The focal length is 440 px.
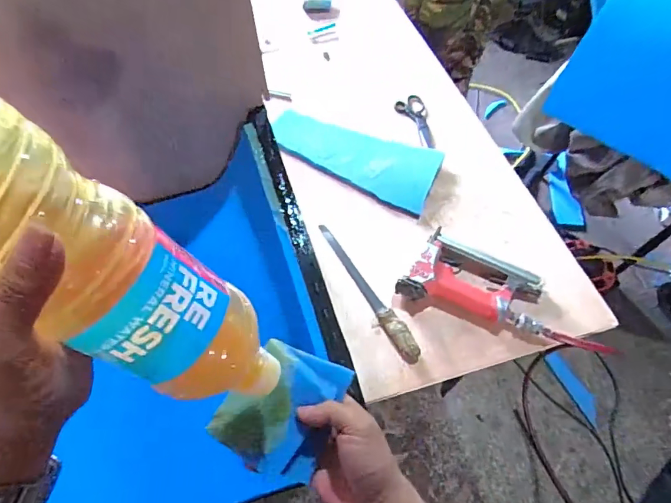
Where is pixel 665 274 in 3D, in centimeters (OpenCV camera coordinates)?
(109.0, 7.5, 144.6)

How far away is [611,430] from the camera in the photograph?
1251 mm

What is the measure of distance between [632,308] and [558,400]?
1.317 ft

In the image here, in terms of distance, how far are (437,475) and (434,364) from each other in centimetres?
73.0

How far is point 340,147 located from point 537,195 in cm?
119.6

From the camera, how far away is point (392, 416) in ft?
4.23

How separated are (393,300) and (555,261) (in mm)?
283

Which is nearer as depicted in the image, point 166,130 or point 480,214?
point 166,130

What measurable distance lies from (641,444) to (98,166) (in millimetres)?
1525

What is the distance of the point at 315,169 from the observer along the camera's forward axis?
840 mm

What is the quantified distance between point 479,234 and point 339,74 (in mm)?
530

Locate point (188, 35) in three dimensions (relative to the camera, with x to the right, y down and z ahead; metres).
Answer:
(-0.221, -0.325, 0.659)

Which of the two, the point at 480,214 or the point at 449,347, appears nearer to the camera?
the point at 449,347

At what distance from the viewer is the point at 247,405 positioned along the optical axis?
1.149ft

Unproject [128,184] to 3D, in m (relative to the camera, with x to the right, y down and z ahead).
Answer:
(-0.313, -0.102, 0.661)

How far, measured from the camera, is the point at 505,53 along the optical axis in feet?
7.65

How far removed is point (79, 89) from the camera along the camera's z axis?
1.905ft

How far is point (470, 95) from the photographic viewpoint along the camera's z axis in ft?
6.69

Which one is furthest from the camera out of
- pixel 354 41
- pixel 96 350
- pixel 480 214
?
pixel 354 41

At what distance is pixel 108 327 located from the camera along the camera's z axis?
0.21 m

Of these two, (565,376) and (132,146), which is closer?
(132,146)

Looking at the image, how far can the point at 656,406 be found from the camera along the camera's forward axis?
1282 mm

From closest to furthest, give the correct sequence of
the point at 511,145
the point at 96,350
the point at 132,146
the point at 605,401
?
the point at 96,350 → the point at 132,146 → the point at 605,401 → the point at 511,145
